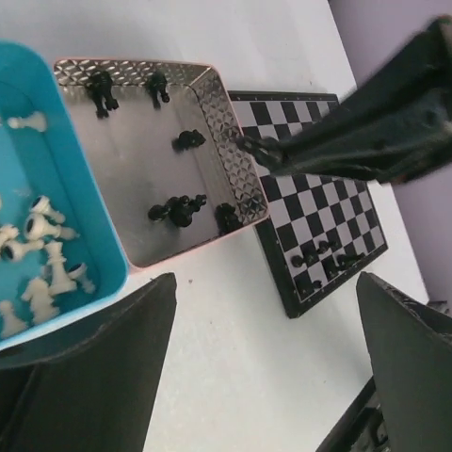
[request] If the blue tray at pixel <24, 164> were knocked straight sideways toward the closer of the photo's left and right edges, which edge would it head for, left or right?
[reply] left
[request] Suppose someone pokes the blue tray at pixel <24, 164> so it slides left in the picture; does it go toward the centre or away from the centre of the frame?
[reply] away from the centre
